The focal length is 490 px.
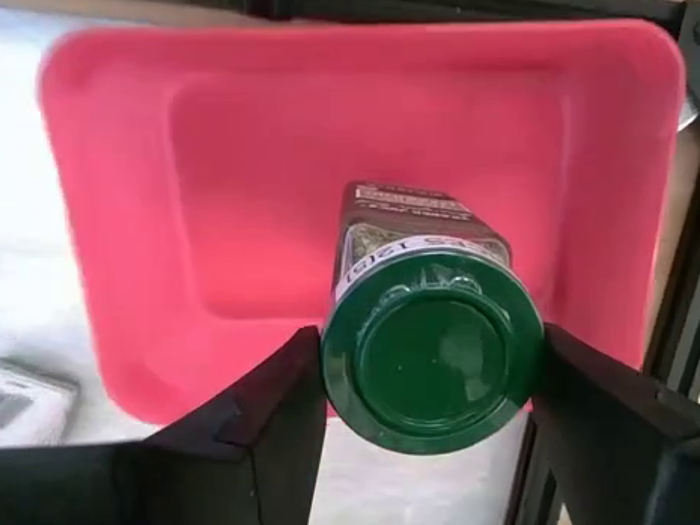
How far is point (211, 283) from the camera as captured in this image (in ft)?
0.767

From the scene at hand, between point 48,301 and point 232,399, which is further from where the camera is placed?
point 48,301

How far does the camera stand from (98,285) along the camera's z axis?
0.566 ft

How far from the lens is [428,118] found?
20.5 centimetres

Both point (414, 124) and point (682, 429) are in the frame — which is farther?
point (414, 124)

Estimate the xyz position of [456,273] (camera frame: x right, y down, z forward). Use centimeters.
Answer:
(2.0, 0.2, 9.1)

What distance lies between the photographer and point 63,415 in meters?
0.251

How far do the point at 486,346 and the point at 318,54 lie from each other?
0.413 feet

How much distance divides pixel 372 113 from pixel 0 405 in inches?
8.22

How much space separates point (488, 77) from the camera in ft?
0.643

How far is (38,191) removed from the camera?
226 millimetres

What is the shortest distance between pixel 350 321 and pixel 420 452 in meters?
0.031

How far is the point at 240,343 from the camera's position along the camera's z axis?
23.4 centimetres

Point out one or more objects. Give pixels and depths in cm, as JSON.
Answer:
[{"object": "green-capped spice jar", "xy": [432, 345], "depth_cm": 9.4}]

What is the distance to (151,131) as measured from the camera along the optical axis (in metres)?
0.211

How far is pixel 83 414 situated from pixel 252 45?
0.207 meters

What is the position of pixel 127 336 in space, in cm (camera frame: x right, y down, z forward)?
(-8.4, 2.8, 19.1)

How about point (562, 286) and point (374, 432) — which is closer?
point (374, 432)
